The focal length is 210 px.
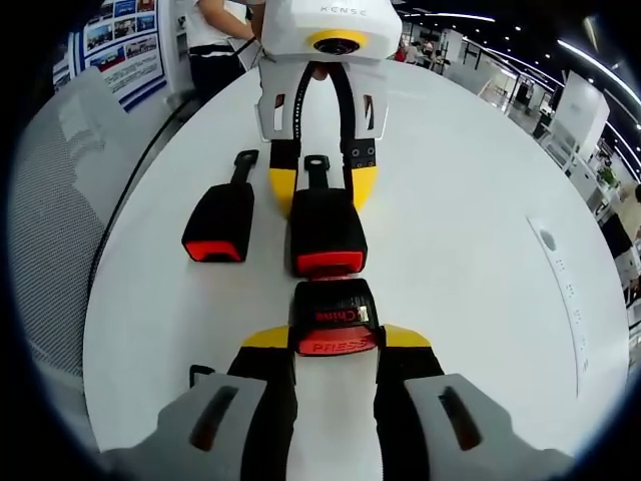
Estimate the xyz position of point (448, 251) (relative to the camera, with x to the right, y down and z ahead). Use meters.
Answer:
(0.112, 0.011, 0.179)

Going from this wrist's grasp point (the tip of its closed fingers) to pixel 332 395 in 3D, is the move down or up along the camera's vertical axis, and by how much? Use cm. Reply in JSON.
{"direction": "down", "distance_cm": 3.7}

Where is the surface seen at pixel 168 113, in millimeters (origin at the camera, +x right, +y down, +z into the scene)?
(-1975, -1541, 1689)

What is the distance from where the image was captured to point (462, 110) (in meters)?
0.45

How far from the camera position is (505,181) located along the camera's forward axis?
0.27 m

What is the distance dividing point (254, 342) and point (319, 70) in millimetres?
197

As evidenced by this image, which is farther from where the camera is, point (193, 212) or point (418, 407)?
point (193, 212)

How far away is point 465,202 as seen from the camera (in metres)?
0.22

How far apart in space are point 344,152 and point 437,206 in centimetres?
12.2

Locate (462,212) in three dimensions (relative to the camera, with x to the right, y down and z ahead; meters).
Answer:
(0.152, -0.031, 0.211)

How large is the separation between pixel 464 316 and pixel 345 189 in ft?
0.49

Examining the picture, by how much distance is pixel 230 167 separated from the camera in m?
0.24

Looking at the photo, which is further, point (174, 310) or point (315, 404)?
point (174, 310)

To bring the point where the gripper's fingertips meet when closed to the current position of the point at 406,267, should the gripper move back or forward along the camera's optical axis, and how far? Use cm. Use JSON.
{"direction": "forward", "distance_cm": 4.3}

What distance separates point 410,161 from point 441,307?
0.631ft

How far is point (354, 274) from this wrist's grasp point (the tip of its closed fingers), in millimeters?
52

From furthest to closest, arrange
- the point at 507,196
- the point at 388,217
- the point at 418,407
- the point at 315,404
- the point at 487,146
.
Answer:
1. the point at 487,146
2. the point at 507,196
3. the point at 388,217
4. the point at 315,404
5. the point at 418,407

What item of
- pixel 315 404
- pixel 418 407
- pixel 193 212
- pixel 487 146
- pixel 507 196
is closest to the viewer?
pixel 418 407

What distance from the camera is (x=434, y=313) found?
145mm

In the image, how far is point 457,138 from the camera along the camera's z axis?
12.63 inches

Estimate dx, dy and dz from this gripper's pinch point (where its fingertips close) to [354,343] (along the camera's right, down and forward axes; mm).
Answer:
(9, -4, -16)

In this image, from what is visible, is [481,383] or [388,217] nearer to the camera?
[481,383]

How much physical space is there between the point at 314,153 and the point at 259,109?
13.0cm

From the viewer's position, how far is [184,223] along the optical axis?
18.1 centimetres

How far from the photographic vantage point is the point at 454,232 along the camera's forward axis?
0.19 meters

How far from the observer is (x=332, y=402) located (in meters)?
0.11

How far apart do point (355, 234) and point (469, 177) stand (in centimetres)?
23.2
